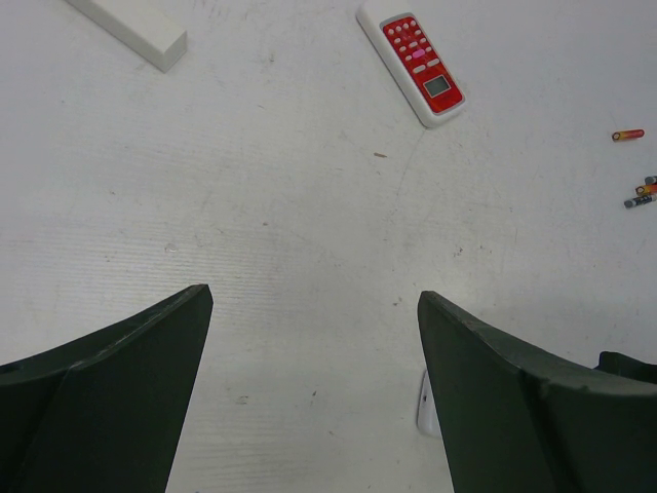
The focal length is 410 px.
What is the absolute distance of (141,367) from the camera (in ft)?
0.32

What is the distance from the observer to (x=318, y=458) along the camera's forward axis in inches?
11.56

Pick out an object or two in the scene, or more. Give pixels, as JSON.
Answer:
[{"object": "remote", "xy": [428, 406]}]

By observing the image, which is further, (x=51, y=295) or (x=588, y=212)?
(x=588, y=212)

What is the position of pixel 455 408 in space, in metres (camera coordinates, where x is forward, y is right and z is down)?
(0.106, 0.034, 0.041)

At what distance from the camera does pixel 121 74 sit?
0.30 metres

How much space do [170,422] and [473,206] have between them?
0.34 meters

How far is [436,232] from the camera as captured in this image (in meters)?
0.36

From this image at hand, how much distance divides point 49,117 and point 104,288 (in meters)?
0.13

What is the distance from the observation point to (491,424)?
0.270ft

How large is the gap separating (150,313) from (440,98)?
0.34 meters

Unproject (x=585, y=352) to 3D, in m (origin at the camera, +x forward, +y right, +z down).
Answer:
(0.392, 0.255, 0.100)

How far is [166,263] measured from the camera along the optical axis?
0.936 ft

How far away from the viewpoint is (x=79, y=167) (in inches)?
10.96

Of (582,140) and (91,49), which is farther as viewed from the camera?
(582,140)

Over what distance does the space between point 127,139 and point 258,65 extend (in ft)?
0.40

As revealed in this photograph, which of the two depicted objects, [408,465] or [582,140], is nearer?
[408,465]

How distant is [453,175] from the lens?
381 millimetres
